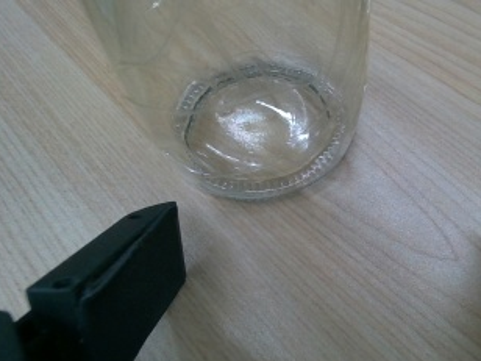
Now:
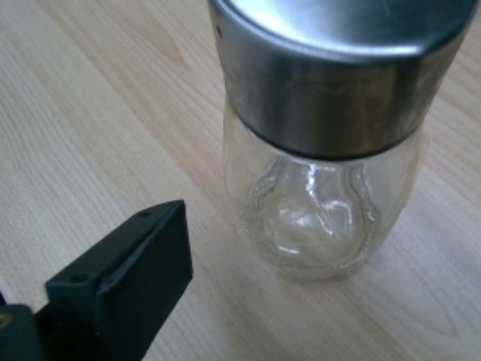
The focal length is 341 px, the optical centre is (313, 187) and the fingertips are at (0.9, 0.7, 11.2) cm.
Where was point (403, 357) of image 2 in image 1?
[384, 291]
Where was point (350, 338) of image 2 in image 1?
[310, 271]
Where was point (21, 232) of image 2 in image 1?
out of view
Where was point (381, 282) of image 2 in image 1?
[352, 199]
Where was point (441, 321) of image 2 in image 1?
[435, 243]
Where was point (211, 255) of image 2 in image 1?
[130, 183]
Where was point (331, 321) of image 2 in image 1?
[284, 251]
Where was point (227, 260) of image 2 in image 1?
[149, 186]
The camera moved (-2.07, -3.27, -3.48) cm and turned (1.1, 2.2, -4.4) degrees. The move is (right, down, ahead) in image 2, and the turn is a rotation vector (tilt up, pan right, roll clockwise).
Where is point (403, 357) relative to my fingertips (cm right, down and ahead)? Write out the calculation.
Match in image 1: (384, 291)
Lens distortion: small
Corrected for the turn = (384, 291) rotated by (-1.1, -2.2, 4.4) degrees = (362, 302)
Parallax in y = 302 - 357 = -55 px
Pixels from centre = 302 - 187 = 115 px
Depth = (focal length * move down - pixels from centre * move ahead) / parallax = (341 * (-3.27) - 115 * (-3.48)) / (-55) = (-1115.07 - (-400.2)) / (-55) = -714.87 / (-55) = 13.0 cm
Right of the camera = (x - centre x) * depth / focal length = (403 - 313) * 13.0 / 341 = 3.4 cm
Down from the camera = (y - centre y) * depth / focal length = (357 - 187) * 13.0 / 341 = 6.5 cm
Offset = (right, down, depth) - fingertips = (3.4, 6.5, 13.0) - (0.9, 0.7, 11.2) = (2.5, 5.8, 1.8) cm
Between the fingers? no
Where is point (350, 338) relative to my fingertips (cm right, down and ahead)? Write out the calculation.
Match in image 1: (310, 271)
Lens distortion: small
Corrected for the turn = (310, 271) rotated by (-1.1, -2.2, 4.4) degrees = (290, 277)
Parallax in y = 277 - 338 = -61 px
Pixels from centre = 277 - 187 = 90 px
Depth = (focal length * move down - pixels from centre * move ahead) / parallax = (341 * (-3.27) - 90 * (-3.48)) / (-61) = (-1115.07 - (-313.2)) / (-61) = -801.87 / (-61) = 13.1 cm
Right of the camera = (x - centre x) * depth / focal length = (350 - 313) * 13.1 / 341 = 1.4 cm
Down from the camera = (y - centre y) * depth / focal length = (338 - 187) * 13.1 / 341 = 5.8 cm
Offset = (right, down, depth) - fingertips = (1.4, 5.8, 13.1) - (0.9, 0.7, 11.2) = (0.5, 5.1, 1.9) cm
Between the fingers? no
